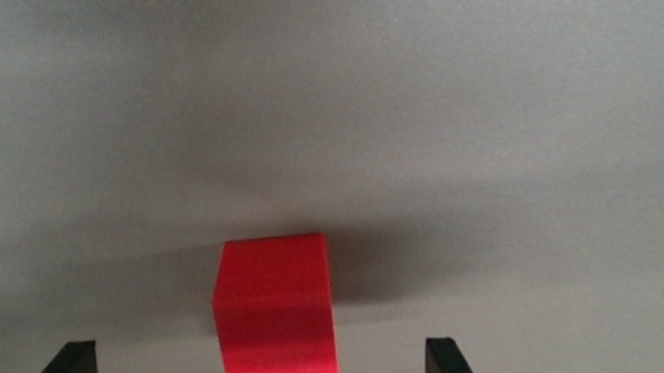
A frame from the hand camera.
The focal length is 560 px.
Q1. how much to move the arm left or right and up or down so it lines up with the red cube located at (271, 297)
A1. right 0.1 in and up 0.6 in

